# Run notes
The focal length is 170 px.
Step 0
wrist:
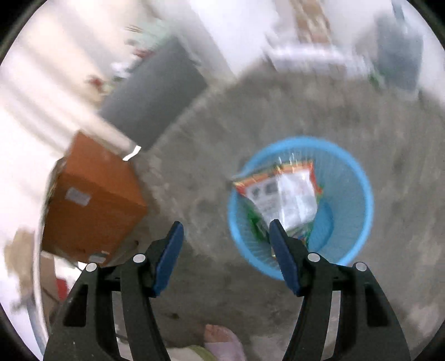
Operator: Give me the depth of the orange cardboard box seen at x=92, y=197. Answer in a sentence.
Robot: The depth is 0.446 meters.
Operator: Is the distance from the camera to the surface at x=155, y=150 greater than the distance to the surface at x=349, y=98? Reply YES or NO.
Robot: YES
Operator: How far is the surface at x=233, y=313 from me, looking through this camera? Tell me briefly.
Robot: Looks like 0.445 meters.
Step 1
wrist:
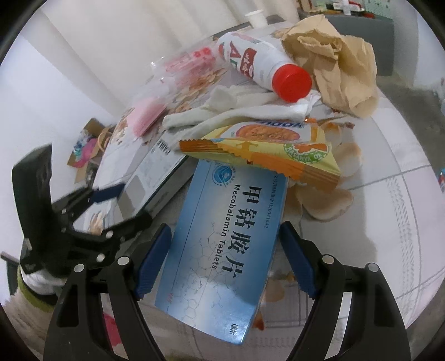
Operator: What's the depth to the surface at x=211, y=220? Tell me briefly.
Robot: Looks like 0.103 meters.
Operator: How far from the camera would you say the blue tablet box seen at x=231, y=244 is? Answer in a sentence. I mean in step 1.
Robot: I'd estimate 0.094 meters.
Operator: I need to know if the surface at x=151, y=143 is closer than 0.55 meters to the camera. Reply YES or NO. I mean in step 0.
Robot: NO
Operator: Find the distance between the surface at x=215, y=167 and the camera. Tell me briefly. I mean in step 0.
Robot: Estimated at 0.691 meters.
